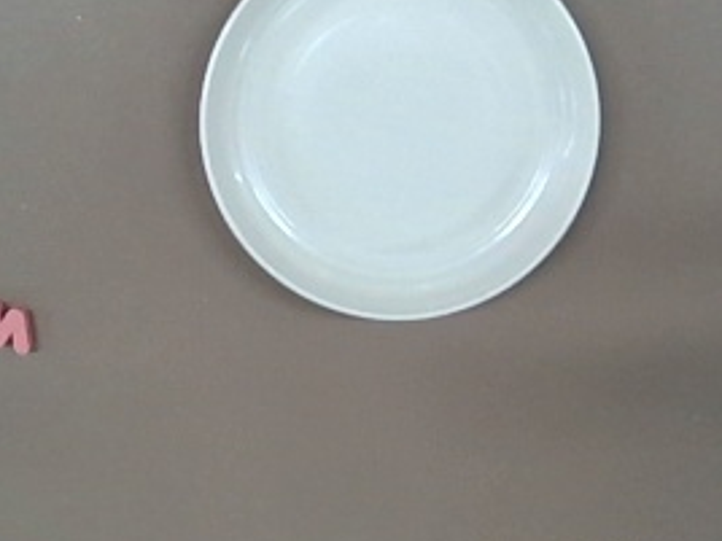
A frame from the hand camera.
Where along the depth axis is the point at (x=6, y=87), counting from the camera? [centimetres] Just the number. 53.3
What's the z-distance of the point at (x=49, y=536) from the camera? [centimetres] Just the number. 59.3
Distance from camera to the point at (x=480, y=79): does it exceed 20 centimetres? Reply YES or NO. YES
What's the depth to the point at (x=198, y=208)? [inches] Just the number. 21.6
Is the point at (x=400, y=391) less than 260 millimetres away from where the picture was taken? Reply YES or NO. NO
